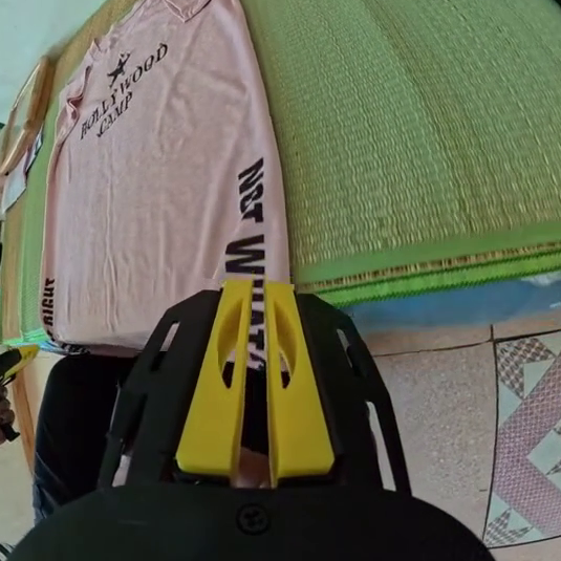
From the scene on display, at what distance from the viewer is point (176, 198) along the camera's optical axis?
1.074ft

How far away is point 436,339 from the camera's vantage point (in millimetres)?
692

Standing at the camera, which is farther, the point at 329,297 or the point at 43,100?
the point at 43,100

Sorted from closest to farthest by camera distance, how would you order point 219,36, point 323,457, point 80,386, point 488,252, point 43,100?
point 323,457 → point 488,252 → point 219,36 → point 80,386 → point 43,100

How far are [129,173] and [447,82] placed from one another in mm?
418

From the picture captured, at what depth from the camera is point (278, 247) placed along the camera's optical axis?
242 mm

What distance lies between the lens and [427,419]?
26.95 inches

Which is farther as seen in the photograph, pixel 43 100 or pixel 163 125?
pixel 43 100

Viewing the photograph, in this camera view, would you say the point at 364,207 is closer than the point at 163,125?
Yes

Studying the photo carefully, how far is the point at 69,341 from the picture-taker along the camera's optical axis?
1.508 ft

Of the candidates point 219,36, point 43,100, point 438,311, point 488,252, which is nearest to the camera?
point 488,252

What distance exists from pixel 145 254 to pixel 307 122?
248 mm

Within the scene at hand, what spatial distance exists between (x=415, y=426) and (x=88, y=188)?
95.7 cm

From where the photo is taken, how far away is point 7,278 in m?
0.809

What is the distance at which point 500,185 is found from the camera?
17.2cm

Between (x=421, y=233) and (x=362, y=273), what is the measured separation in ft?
0.172

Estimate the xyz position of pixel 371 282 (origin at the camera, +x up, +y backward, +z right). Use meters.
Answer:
(-0.001, -0.217, 0.069)

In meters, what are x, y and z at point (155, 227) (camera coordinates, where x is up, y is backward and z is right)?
(0.068, -0.343, -0.155)

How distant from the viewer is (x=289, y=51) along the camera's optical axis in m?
0.269

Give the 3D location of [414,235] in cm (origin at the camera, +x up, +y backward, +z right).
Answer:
(3.3, -19.9, 9.7)

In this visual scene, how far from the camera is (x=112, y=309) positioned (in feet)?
1.241

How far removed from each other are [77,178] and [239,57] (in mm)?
435

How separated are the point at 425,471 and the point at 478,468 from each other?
0.502ft
